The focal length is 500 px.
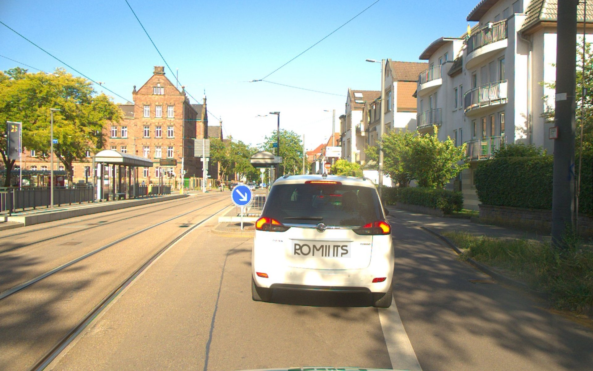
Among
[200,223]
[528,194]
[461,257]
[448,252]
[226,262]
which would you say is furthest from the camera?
[200,223]

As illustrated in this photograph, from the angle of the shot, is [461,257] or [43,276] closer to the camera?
[43,276]

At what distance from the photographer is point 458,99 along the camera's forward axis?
33.7 m

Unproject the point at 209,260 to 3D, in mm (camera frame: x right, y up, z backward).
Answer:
(-1854, -1491, -10031)

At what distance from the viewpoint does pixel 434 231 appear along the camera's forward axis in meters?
16.7

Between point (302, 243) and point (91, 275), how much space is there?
4298mm

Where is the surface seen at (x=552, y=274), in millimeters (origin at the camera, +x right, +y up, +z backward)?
(3610, -1260, -7183)

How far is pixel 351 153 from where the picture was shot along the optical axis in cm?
6710

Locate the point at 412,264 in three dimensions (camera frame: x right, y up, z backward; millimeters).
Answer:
(2264, -1584, -10135)

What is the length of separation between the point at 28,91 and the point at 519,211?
174 ft

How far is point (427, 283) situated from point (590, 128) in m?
13.9

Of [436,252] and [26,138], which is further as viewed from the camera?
[26,138]

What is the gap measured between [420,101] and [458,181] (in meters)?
10.2

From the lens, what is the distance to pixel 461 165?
92.8ft

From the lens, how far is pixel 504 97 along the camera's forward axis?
1026 inches

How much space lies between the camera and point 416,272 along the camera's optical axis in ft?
29.8

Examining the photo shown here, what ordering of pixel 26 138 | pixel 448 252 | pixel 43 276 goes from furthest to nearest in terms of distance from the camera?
pixel 26 138, pixel 448 252, pixel 43 276

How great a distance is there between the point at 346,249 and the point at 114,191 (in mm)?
31816

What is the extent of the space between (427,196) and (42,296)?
832 inches

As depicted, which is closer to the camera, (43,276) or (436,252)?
(43,276)

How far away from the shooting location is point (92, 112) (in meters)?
55.9

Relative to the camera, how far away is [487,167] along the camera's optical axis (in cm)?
1864

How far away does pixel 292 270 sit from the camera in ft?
18.9
